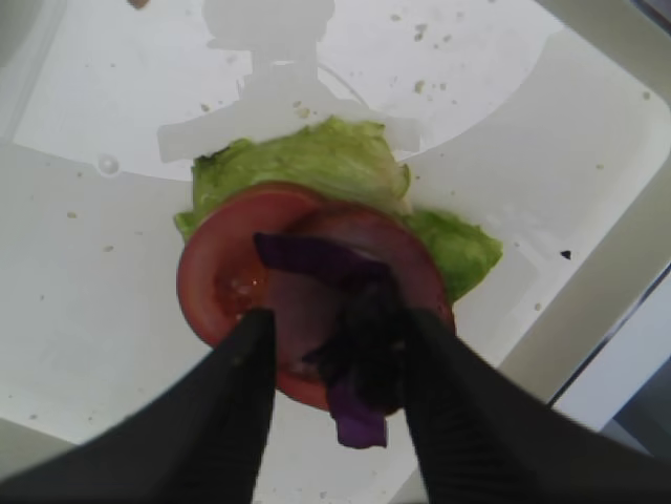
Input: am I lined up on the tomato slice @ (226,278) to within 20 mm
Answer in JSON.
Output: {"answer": false}
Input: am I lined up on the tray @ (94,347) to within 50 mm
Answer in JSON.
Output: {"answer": false}
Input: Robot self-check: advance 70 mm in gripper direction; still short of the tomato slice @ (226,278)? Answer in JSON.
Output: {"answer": false}
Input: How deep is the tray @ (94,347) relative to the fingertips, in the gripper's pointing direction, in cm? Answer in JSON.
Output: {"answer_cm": 6.5}
